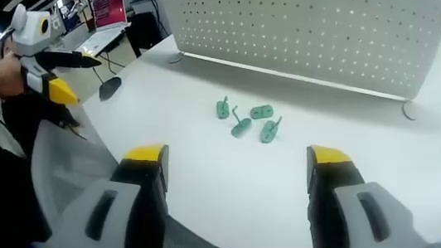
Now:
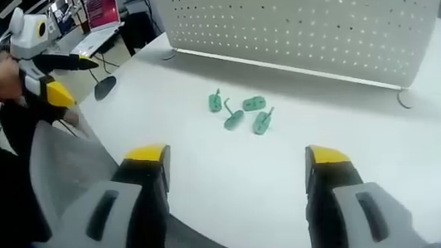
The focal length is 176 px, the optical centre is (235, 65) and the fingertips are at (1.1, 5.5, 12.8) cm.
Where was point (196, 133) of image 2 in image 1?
[203, 139]
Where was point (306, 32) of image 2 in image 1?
[315, 43]
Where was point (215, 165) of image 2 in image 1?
[220, 171]
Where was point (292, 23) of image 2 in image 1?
[301, 33]
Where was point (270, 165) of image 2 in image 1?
[276, 173]
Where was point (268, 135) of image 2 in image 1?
[275, 144]
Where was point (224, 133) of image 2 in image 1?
[230, 140]
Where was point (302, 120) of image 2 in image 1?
[308, 130]
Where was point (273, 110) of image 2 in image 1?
[281, 120]
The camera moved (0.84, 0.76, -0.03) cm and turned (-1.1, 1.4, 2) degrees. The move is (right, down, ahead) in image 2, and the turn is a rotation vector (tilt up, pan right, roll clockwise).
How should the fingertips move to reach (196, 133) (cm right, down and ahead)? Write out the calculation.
In image 1: (203, 139)
Lens distortion: small
Corrected for the turn = (203, 139) rotated by (1.1, -1.4, -2) degrees = (201, 137)
Parallax in x = 201 − 196 = 5 px, too small to triangulate
Depth by eye ≈ 30.6 cm
Right of the camera ≈ -7.2 cm
Down from the camera ≈ 12.8 cm
Offset = (right, down, depth) − fingertips = (-7.2, 12.8, 30.6) − (1.1, 5.5, 12.8) = (-8.3, 7.3, 17.8) cm
Is that point where the fingertips would close? no
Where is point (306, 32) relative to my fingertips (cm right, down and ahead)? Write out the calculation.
In image 1: (315, 43)
Lens distortion: small
Corrected for the turn = (315, 43) rotated by (1.1, -1.4, -2) degrees = (309, 37)
Parallax in y = 37 − 32 = 5 px, too small to triangulate
Depth by eye ≈ 33.0 cm
Right of the camera ≈ 14.3 cm
Down from the camera ≈ -6.6 cm
Offset = (right, down, depth) − fingertips = (14.3, -6.6, 33.0) − (1.1, 5.5, 12.8) = (13.2, -12.1, 20.2) cm
Is that point where the fingertips would close? no
